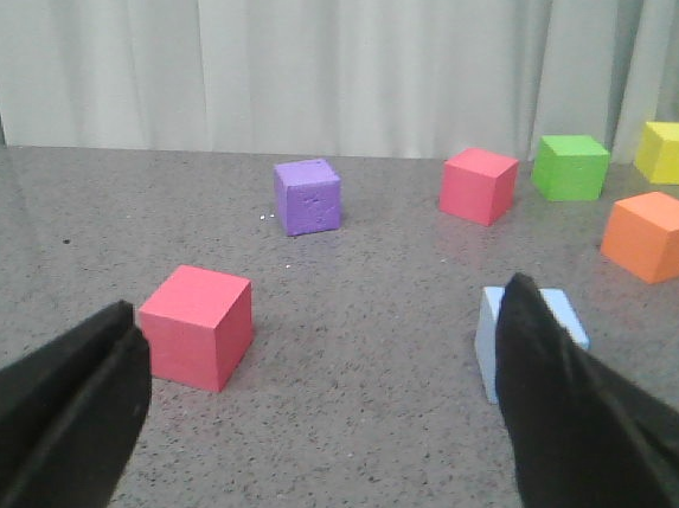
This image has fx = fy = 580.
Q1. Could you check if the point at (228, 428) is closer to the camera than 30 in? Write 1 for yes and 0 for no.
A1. 1

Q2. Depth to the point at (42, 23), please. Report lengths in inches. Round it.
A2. The depth is 28 in.

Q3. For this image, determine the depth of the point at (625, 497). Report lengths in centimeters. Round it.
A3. It's roughly 7 cm from the lens.

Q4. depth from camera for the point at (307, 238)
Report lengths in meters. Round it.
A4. The point at (307, 238) sits about 0.61 m away.

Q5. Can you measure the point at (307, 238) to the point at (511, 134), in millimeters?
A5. My estimate is 343 mm.

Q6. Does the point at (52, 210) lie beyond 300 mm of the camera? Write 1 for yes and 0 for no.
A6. 1

